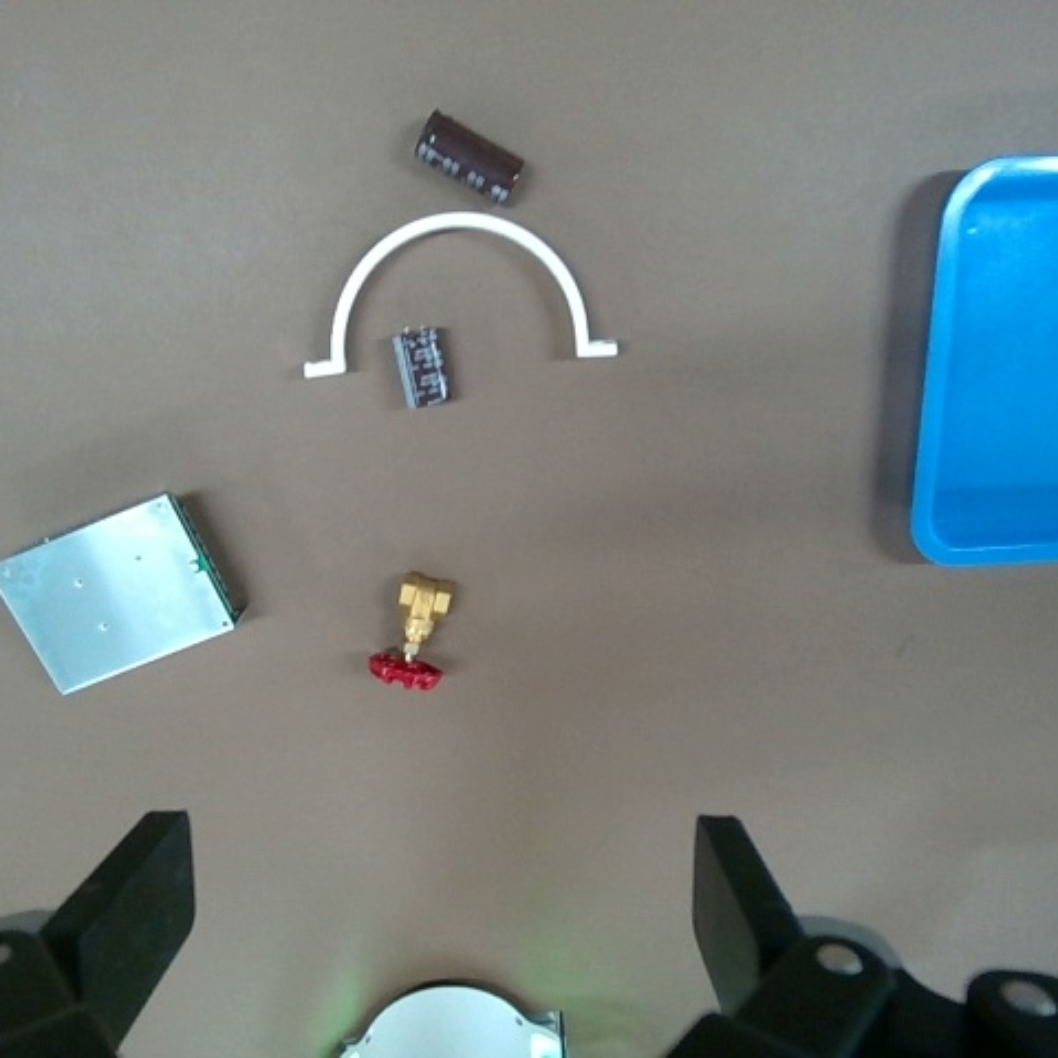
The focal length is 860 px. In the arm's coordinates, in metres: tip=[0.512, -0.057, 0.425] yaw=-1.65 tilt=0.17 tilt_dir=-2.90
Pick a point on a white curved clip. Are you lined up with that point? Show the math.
White curved clip: pixel (441, 221)
Going straight down, the gripper lands at: (445, 473)
Gap right in the picture ≈ 0.004 m
Gap up in the picture ≈ 0.160 m
Picture right, in the arm's axes = (cos(yaw), sin(yaw)) = (cos(-1.65), sin(-1.65)) = (-0.079, -0.997)
Picture up, in the arm's axes = (-sin(yaw), cos(yaw)) = (0.997, -0.079)
Move = gap right * picture right + gap up * picture up = 0.004 * (-0.079, -0.997) + 0.160 * (0.997, -0.079) = (0.159, -0.017) m
Target = tip + move = (0.512, -0.057) + (0.159, -0.017) = (0.671, -0.074) m
Length of the move = sqrt(0.159^2 + (-0.017)^2) = 0.160 m
Lined up (within 0.02 m)? 0.160 >= 0.02, so no
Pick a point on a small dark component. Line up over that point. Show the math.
Small dark component: pixel (448, 144)
Going straight down, the gripper lands at: (445, 473)
Gap right in the picture ≈ 0.009 m
Gap up in the picture ≈ 0.201 m
Picture right, in the arm's axes = (cos(yaw), sin(yaw)) = (cos(-1.65), sin(-1.65)) = (-0.079, -0.997)
Picture up, in the arm's axes = (-sin(yaw), cos(yaw)) = (0.997, -0.079)
Move = gap right * picture right + gap up * picture up = 0.009 * (-0.079, -0.997) + 0.201 * (0.997, -0.079) = (0.200, -0.025) m
Target = tip + move = (0.512, -0.057) + (0.200, -0.025) = (0.712, -0.082) m
Length of the move = sqrt(0.200^2 + (-0.025)^2) = 0.202 m
Lined up to begin with (within 0.02 m)? 0.202 >= 0.02, so no
